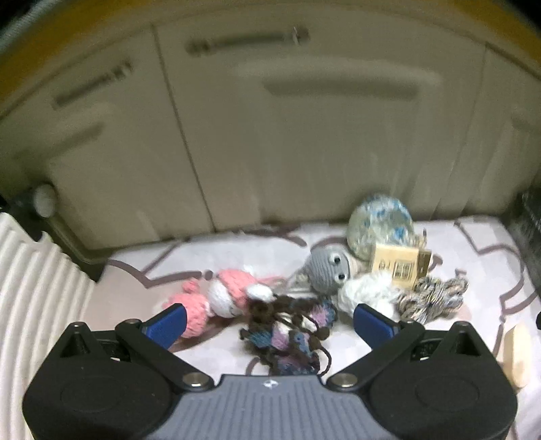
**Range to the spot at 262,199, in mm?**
314 millimeters

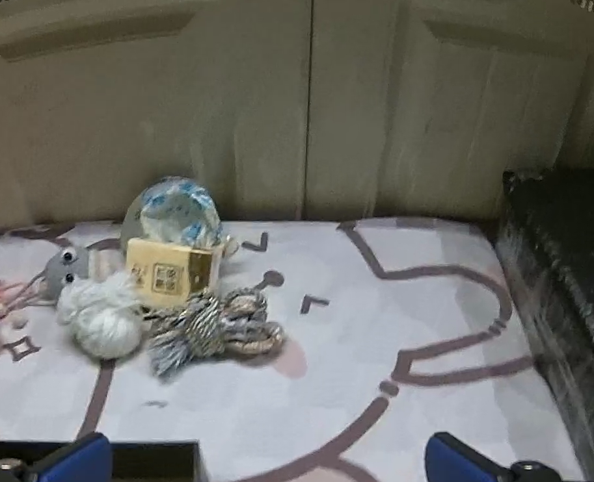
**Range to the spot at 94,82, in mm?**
360 millimeters

